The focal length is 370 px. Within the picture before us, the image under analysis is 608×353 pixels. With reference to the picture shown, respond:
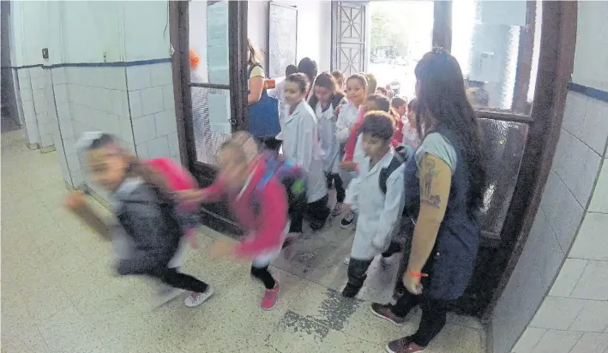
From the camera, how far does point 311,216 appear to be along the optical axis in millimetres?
2670

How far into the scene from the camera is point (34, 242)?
8.36 feet

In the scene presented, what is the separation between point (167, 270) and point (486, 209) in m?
1.49

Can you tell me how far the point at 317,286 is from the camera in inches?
81.4

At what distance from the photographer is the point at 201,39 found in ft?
7.68

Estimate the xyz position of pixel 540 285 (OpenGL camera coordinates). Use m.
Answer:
(0.83, -0.38, -1.31)

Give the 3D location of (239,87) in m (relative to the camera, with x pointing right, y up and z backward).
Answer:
(-0.39, 0.53, -2.23)

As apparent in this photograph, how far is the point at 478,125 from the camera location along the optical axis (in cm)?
127

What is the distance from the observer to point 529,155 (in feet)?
4.79

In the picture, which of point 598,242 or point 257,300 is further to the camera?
point 257,300

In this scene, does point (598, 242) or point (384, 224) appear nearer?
point (598, 242)

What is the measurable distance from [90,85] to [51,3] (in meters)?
0.77

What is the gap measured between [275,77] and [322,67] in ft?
5.90

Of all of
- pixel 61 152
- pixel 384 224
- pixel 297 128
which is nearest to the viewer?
pixel 384 224

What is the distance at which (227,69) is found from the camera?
2283 mm

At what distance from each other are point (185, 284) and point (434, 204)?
126 cm

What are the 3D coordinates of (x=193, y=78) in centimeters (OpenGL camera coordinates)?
(-72, 64, -243)

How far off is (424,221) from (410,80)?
23.5ft

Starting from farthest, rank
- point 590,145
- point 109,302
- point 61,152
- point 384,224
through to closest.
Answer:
point 61,152 → point 109,302 → point 384,224 → point 590,145

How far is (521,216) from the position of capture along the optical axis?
1.53 meters

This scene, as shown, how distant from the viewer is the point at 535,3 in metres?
1.34

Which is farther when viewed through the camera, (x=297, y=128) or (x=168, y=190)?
(x=297, y=128)

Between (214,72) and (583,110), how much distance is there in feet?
6.31
